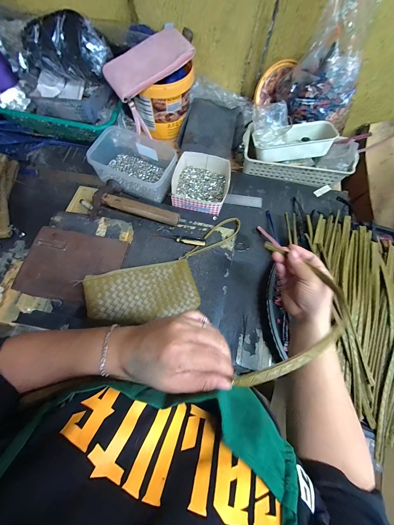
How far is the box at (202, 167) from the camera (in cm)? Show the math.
Edges: (207, 154), (194, 211)
True span across the view ≈ 14.8 cm
Span in pixels = √((207 − 194)² + (211 − 154)²) = 58 px
Focal length ≈ 220 px
Depth = focal length × true span / span in pixels = 220 × 14.8 / 58 = 56.1 cm
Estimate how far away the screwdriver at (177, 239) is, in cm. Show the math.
Edges: (152, 234), (205, 242)
True span across the view ≈ 12.3 cm
Span in pixels = √((205 − 152)² + (242 − 234)²) = 54 px
Depth = focal length × true span / span in pixels = 220 × 12.3 / 54 = 50.1 cm
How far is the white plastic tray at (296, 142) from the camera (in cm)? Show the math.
Edges: (254, 147), (339, 136)
True span across the view ≈ 22.0 cm
Span in pixels = √((339 − 254)² + (147 − 136)²) = 86 px
Depth = focal length × true span / span in pixels = 220 × 22.0 / 86 = 56.3 cm
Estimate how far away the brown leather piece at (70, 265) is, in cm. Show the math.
Edges: (28, 251), (119, 268)
True span across the view ≈ 17.8 cm
Span in pixels = √((119 − 28)² + (268 − 251)²) = 93 px
Depth = focal length × true span / span in pixels = 220 × 17.8 / 93 = 42.1 cm
